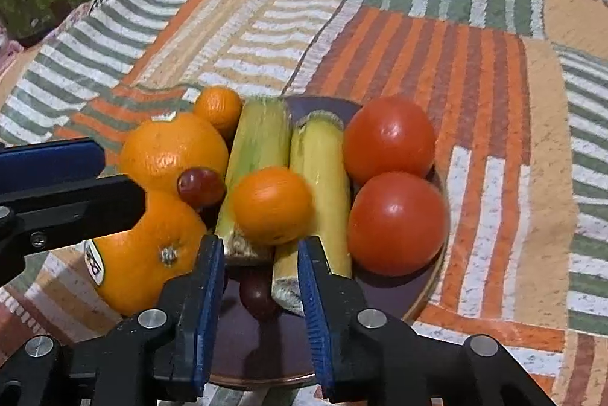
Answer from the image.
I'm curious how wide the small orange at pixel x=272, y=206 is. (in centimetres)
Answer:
Somewhere near 3.5 cm.
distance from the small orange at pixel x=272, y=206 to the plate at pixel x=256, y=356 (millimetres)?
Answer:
About 69 mm apart.
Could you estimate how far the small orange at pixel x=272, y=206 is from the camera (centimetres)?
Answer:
About 15.3 cm from the camera.
